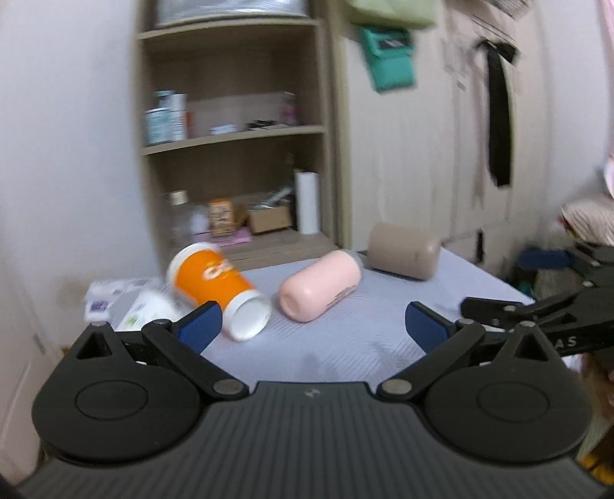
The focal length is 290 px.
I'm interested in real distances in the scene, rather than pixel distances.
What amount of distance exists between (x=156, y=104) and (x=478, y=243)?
1177 millimetres

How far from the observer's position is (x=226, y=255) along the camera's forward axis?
29.32 inches

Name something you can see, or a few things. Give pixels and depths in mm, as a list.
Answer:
- white cup (148,309): 266 mm
- orange cup (215,288): 312 mm

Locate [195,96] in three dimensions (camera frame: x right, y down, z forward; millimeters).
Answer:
(-375, -461, 804)

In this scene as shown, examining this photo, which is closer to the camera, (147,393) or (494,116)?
(147,393)

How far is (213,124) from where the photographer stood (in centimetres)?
86.0

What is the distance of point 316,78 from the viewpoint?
68.8cm

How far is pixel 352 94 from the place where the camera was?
63.3 centimetres

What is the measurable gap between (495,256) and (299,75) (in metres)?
1.051

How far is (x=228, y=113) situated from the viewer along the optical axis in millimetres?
861

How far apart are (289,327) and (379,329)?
0.355ft

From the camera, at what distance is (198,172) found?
0.888 metres

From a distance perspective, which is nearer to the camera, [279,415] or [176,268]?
[279,415]

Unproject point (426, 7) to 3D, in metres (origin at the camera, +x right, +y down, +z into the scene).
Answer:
(0.287, -0.564, 0.486)

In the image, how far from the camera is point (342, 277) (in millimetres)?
358

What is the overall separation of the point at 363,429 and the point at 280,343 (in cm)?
28.1

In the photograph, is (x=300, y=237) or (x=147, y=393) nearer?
(x=147, y=393)

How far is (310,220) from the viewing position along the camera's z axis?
848 millimetres
